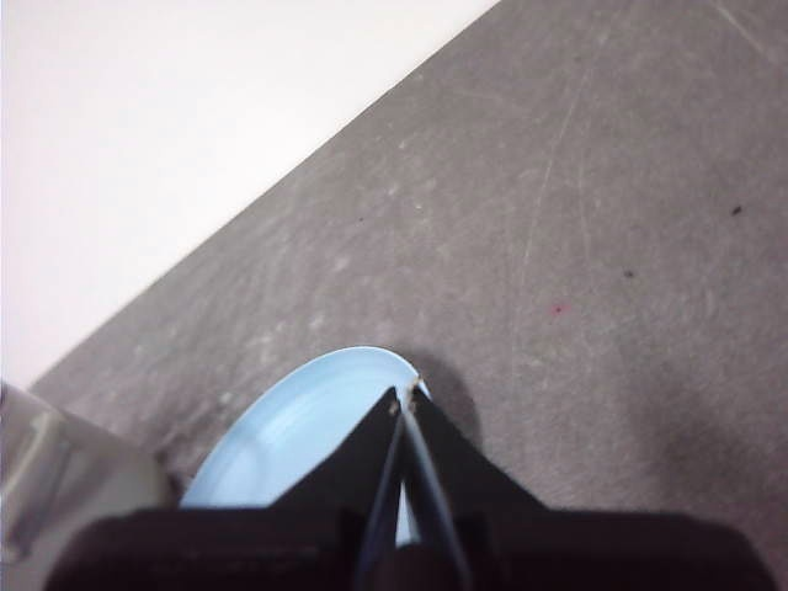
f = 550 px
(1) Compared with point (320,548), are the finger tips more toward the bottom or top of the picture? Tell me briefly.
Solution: The finger tips are nearer the top of the picture than point (320,548).
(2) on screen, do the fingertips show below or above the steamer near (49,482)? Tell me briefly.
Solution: In the picture, the fingertips are above the steamer near (49,482).
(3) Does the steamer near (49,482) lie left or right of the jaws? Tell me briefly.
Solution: Left, that's it.
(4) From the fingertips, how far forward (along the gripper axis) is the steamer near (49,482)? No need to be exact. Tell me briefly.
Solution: Around 103 millimeters to go.
